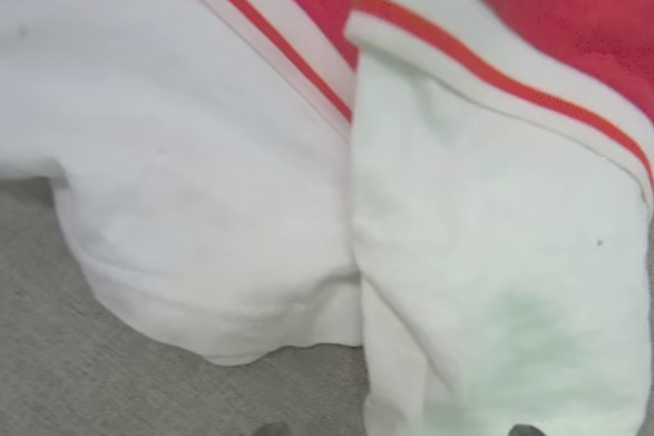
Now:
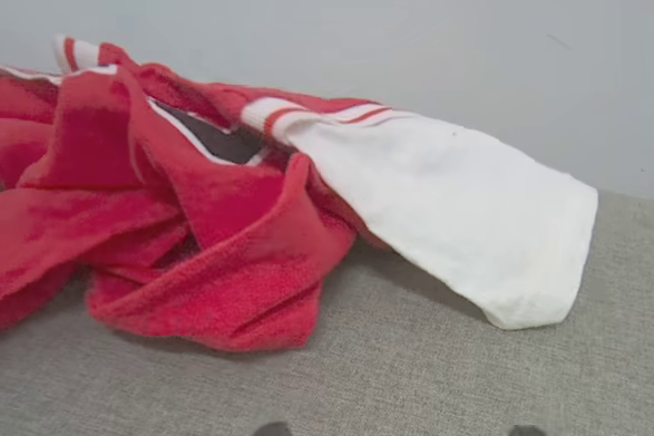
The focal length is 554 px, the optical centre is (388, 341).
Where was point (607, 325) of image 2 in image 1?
out of view
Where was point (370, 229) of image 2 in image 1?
moved
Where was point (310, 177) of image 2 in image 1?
moved
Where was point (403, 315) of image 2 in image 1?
hidden
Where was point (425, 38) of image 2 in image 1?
out of view
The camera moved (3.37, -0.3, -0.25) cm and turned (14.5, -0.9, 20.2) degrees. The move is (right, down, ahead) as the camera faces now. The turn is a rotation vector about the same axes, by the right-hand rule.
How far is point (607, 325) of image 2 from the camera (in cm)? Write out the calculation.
In image 1: out of view, so can't triangulate
Estimated depth: about 22.8 cm
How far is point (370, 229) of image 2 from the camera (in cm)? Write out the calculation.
In image 1: it moved, so can't triangulate
Estimated depth: about 20.1 cm
